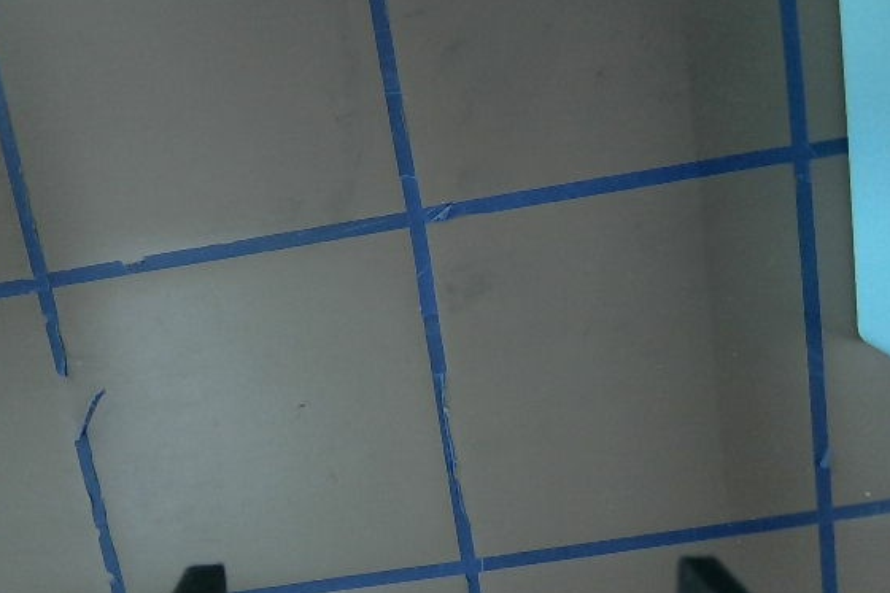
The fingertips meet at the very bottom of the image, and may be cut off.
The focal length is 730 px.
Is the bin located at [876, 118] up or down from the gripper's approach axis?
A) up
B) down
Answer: A) up
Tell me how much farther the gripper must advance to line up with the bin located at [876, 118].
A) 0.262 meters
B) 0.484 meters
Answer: A) 0.262 meters
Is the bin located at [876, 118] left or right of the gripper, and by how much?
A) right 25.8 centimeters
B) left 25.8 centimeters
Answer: A) right 25.8 centimeters
